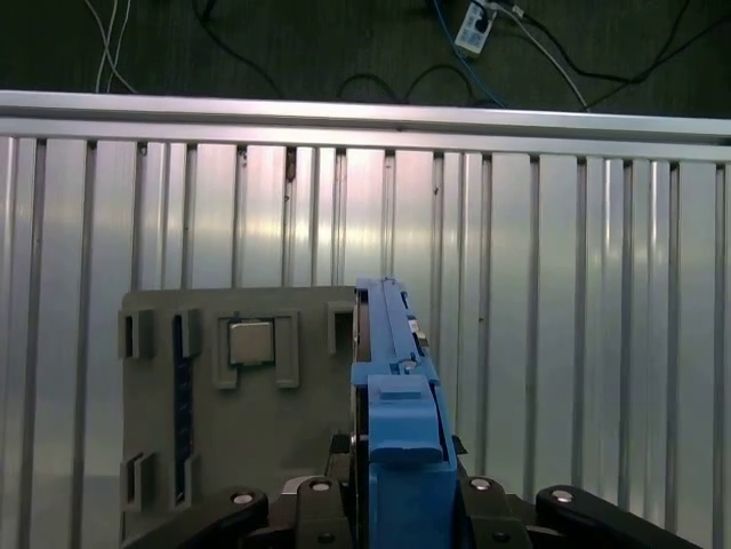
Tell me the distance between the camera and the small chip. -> 14 in.
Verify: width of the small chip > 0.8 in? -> Yes.
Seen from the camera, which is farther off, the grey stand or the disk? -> The grey stand.
